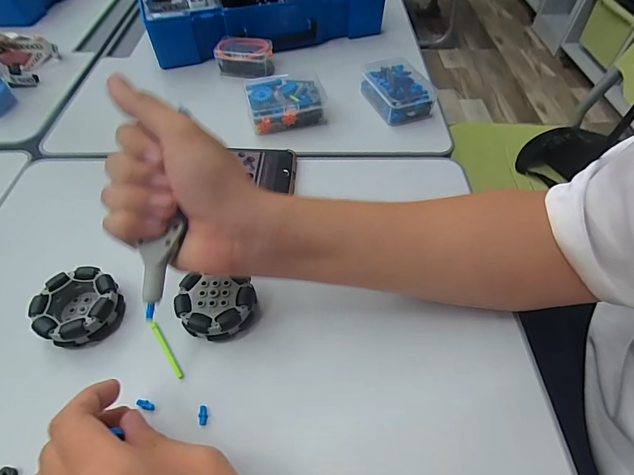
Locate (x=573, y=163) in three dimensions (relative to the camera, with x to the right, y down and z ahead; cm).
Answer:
(55.0, -15.9, 79.9)

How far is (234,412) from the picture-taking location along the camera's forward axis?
0.27 meters

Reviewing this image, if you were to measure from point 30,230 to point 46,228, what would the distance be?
0.72 inches

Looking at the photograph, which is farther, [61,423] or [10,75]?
[10,75]

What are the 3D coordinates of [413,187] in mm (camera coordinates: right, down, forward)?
(117, -60, 449)

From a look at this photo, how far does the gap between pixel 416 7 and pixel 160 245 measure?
2391 millimetres

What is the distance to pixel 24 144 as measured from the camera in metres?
0.44

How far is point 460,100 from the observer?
1.48 m

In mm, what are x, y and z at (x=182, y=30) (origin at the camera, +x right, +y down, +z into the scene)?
(-186, -285, 513)

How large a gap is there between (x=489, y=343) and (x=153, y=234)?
0.852 feet

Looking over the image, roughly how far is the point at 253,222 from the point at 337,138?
0.29 meters

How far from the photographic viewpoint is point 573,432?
0.36 meters

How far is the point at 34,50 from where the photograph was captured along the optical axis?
523 millimetres

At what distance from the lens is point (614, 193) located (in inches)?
9.85

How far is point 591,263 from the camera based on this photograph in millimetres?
269

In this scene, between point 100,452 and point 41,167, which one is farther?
point 41,167

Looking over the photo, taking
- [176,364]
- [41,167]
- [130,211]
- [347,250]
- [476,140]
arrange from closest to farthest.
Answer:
1. [130,211]
2. [347,250]
3. [176,364]
4. [41,167]
5. [476,140]

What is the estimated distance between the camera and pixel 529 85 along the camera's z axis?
1530 mm

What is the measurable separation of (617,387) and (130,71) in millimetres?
689

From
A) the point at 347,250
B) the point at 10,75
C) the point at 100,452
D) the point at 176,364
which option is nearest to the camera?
the point at 100,452

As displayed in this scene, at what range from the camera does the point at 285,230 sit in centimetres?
24.0

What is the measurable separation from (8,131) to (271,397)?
1.541 feet

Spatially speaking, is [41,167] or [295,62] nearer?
[41,167]
